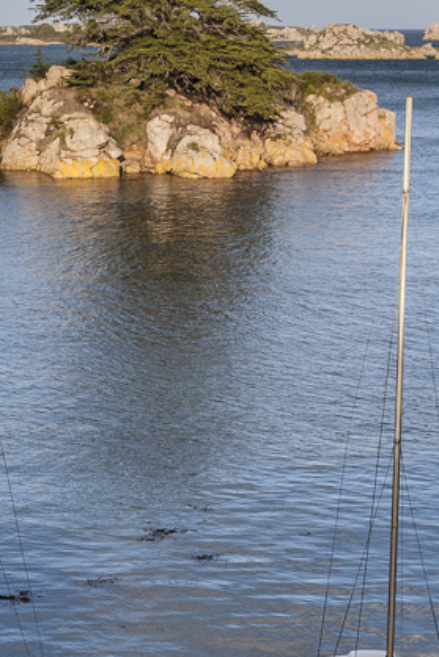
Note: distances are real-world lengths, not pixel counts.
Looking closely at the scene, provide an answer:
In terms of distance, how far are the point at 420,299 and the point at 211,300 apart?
11779 millimetres

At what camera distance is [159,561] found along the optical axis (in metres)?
32.1

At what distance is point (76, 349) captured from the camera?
5363cm

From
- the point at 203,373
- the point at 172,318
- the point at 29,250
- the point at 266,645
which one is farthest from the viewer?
the point at 29,250

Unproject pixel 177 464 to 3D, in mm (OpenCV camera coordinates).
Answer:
(-1461, 4686, 39055)

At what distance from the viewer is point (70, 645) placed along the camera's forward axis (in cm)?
2758

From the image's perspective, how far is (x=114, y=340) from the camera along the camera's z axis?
55.1 m

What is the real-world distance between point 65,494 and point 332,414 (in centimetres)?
1272

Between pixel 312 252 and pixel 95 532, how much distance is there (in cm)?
4354

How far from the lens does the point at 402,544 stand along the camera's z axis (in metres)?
33.7

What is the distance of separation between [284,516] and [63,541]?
272 inches

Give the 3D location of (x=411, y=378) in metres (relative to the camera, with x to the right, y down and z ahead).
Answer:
(8.40, 2.18, 50.24)

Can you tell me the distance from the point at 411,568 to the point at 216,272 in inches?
1520

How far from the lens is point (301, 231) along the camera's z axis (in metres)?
80.5

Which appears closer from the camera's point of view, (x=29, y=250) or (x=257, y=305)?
(x=257, y=305)

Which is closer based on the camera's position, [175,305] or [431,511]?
[431,511]

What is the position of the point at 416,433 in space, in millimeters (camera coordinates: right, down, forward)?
(7380, 3932, 42904)

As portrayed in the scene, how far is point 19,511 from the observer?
35.2 metres

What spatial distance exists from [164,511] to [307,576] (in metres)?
5.80

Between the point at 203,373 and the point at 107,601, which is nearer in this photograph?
the point at 107,601

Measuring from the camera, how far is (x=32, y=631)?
2835 cm

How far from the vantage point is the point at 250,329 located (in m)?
57.4

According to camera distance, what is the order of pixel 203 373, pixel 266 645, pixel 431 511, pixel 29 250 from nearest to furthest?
pixel 266 645 < pixel 431 511 < pixel 203 373 < pixel 29 250
